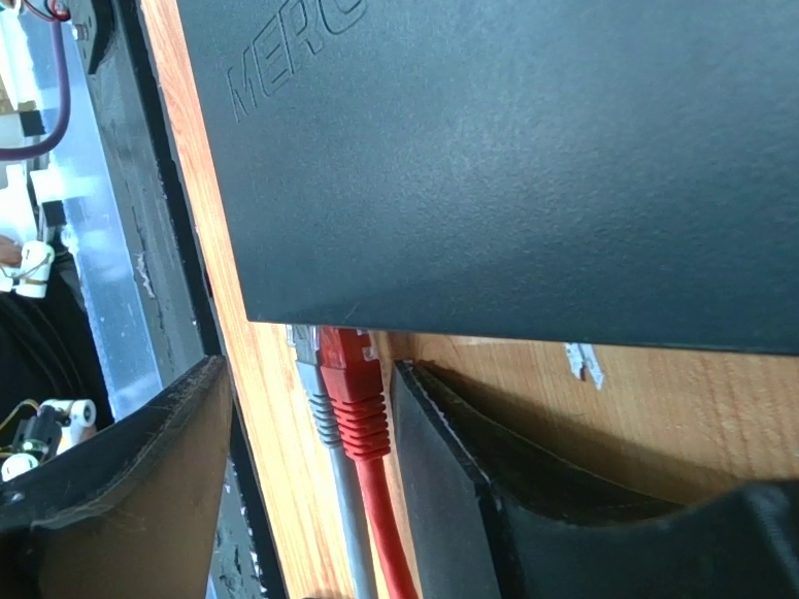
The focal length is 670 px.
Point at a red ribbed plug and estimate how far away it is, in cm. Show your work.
Location: (351, 364)
Edge pixels: (329, 396), (383, 387)
Span in pixels = sqrt((383 - 329)**2 + (396 - 387)**2) = 55 px
Actual span ~ 1.2 cm
Distance = focal length * actual span / span in pixels = 670 * 1.2 / 55 = 14.6 cm
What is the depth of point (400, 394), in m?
0.137
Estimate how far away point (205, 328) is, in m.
0.330
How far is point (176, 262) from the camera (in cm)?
33.9
